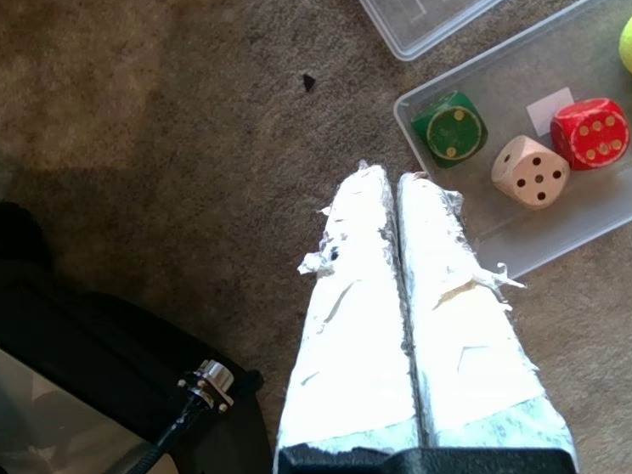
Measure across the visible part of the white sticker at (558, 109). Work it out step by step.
Physical size ≈ 4.0 cm
Edge pixels: (532, 122), (573, 102)
Size in pixels = sqrt((573 - 532)^2 + (122 - 102)^2) = 46 px
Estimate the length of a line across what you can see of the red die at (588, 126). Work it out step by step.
Physical size ≈ 5.7 cm
Edge pixels: (583, 101), (598, 168)
Size in pixels = sqrt((598 - 583)^2 + (168 - 101)^2) = 69 px
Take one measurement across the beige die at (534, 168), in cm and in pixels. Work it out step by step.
Physical size ≈ 4.9 cm
Edge pixels: (515, 199), (547, 148)
Size in pixels = sqrt((547 - 515)^2 + (199 - 148)^2) = 60 px
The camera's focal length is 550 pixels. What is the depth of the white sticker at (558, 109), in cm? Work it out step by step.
Distance = focal length * physical size / size in pixels = 550 * 4.0 / 46 = 47.8 cm
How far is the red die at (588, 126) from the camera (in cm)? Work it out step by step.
Distance = focal length * physical size / size in pixels = 550 * 5.7 / 69 = 45.4 cm
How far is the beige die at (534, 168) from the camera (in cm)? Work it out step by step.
Distance = focal length * physical size / size in pixels = 550 * 4.9 / 60 = 44.9 cm
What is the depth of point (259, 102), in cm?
49.8
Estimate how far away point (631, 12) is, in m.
0.47
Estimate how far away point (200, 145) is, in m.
0.51
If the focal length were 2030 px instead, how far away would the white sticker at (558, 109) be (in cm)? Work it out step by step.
Distance = focal length * physical size / size in pixels = 2030 * 4.0 / 46 = 176.5 cm
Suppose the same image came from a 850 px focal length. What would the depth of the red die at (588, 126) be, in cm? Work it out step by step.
Distance = focal length * physical size / size in pixels = 850 * 5.7 / 69 = 70.2 cm
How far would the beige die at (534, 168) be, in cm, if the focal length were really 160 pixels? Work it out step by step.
Distance = focal length * physical size / size in pixels = 160 * 4.9 / 60 = 13.1 cm
